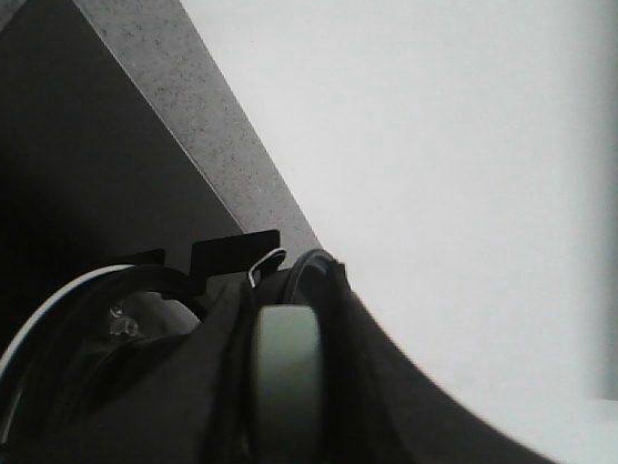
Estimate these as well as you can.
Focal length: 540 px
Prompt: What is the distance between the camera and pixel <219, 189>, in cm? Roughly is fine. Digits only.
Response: 37

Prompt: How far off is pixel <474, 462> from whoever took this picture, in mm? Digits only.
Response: 64

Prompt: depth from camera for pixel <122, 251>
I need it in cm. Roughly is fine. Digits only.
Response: 27

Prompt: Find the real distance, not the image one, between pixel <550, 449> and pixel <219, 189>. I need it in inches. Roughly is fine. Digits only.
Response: 32

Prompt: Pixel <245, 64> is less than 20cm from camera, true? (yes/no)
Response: No

